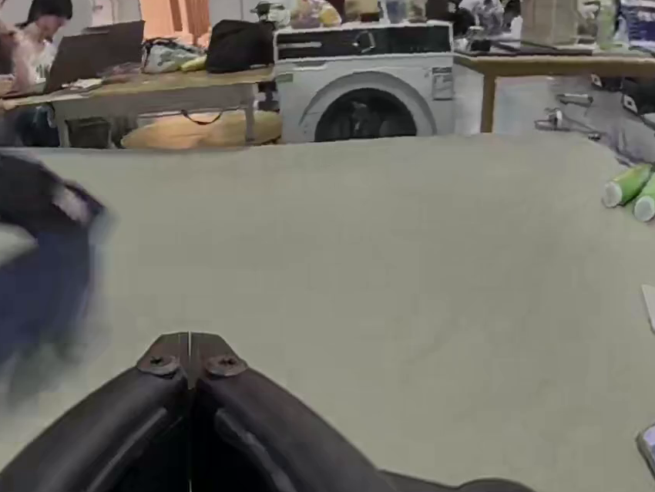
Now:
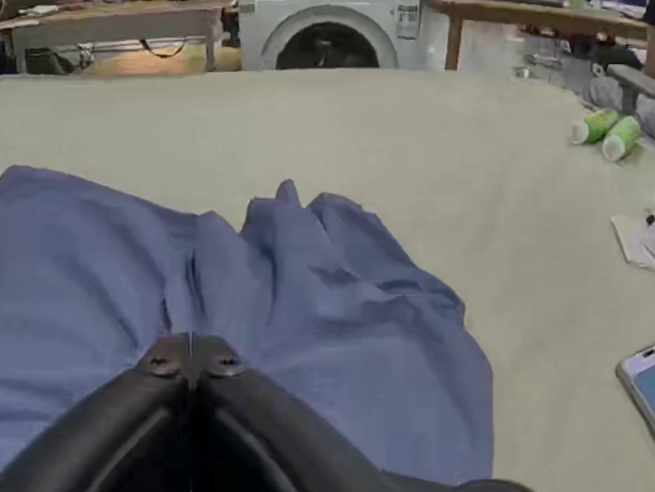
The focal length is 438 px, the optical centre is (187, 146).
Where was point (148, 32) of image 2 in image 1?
[189, 104]
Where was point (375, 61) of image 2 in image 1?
[412, 123]
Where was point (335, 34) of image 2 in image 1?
[372, 98]
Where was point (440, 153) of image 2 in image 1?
[480, 229]
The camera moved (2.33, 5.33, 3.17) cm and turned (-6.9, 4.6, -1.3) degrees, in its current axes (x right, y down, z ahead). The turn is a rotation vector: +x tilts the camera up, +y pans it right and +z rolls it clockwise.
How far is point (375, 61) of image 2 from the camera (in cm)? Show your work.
Same point in image 1: (412, 123)
Lens distortion: too large to triangulate
Estimated depth ≈ 134.0 cm
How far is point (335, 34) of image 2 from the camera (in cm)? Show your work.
Same point in image 1: (372, 98)
Lens distortion: too large to triangulate
Estimated depth ≈ 133.7 cm
